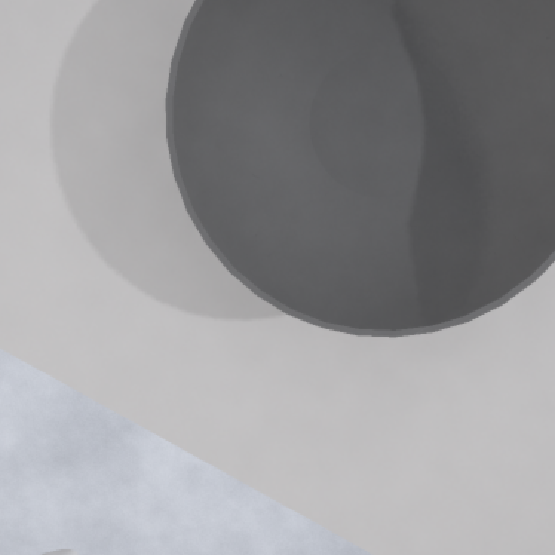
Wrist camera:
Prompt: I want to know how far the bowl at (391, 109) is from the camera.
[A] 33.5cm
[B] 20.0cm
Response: [A]

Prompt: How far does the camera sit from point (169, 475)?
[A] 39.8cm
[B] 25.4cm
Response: [A]

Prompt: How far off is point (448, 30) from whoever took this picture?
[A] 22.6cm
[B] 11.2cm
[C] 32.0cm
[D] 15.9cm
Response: [C]

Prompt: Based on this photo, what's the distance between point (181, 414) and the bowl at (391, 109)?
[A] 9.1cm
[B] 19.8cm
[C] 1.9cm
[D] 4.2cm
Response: [B]

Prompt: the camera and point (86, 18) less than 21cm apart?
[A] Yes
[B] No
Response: [B]

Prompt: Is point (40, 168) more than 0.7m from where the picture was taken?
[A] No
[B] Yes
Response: [A]

